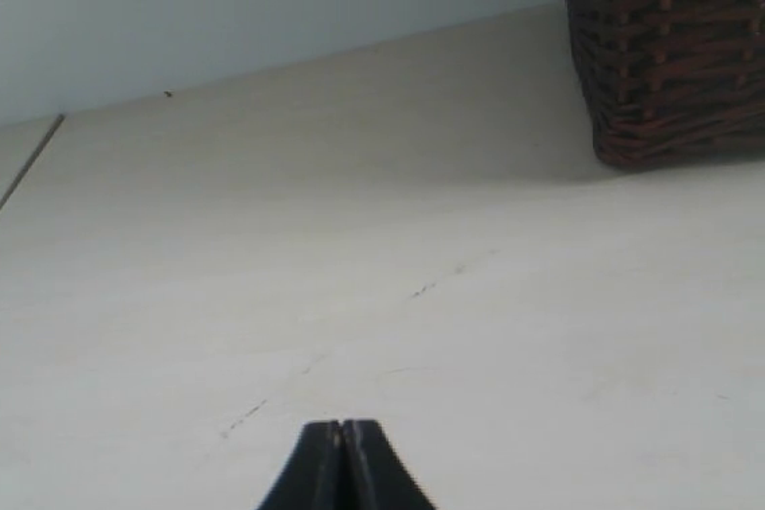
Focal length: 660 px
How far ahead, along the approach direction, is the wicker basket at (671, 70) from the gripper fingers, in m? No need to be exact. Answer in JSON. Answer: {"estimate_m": 0.26}
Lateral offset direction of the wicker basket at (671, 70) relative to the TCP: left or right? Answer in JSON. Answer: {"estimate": "right"}
